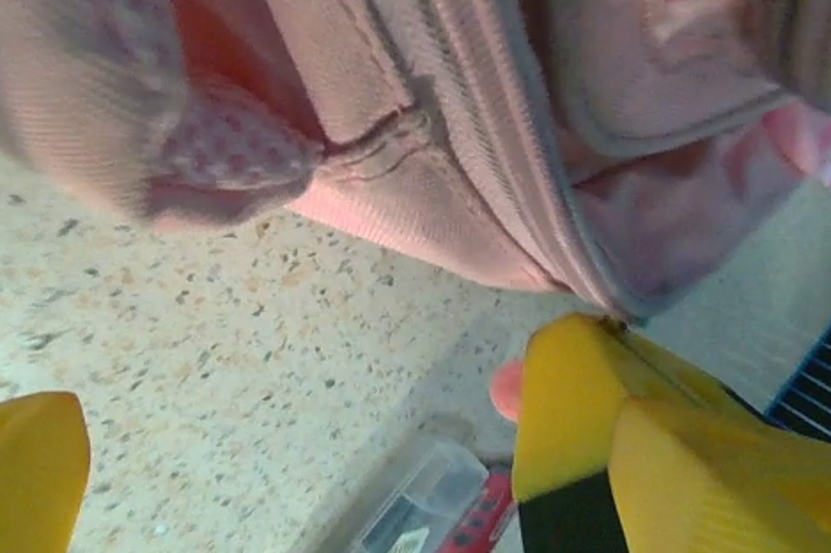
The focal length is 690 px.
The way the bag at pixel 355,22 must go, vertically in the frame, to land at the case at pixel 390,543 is down.
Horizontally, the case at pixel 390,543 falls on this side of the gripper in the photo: right
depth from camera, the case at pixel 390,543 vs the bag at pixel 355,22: farther
